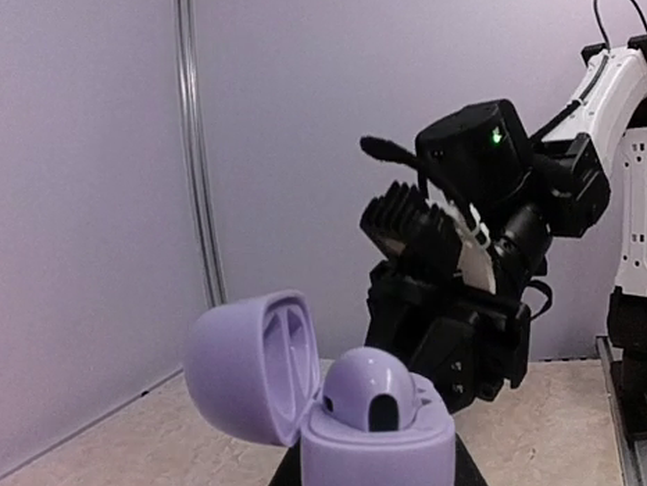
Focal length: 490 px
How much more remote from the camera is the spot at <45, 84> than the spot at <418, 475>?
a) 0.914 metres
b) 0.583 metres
b) 0.583 metres
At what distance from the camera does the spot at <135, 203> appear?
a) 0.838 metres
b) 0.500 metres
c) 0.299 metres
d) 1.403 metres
a) 0.838 metres
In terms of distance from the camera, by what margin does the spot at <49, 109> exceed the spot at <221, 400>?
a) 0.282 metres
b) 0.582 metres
b) 0.582 metres
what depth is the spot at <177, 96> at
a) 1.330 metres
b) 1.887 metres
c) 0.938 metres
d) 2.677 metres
c) 0.938 metres
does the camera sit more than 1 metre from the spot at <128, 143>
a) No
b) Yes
a) No
